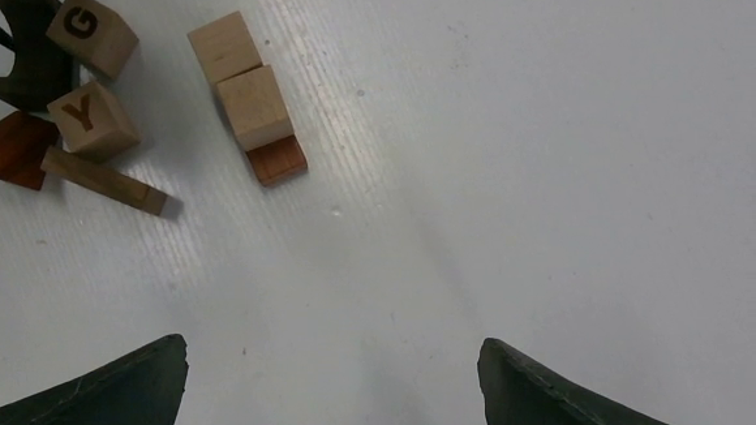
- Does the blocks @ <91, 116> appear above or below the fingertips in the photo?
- above
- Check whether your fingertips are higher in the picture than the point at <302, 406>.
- yes
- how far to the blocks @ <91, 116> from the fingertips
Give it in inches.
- 8.4 in
